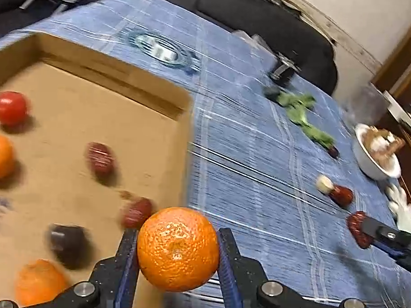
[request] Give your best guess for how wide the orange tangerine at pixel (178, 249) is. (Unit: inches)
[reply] I'd say 1.3 inches.
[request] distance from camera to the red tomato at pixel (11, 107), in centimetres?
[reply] 19.3 centimetres.
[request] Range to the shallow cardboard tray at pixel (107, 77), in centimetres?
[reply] It's 29.9 centimetres away.
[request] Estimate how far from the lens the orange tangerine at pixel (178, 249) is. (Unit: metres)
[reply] Estimated at 0.102 metres.
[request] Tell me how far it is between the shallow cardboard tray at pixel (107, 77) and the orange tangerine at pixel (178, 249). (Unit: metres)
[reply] 0.250 metres or so.
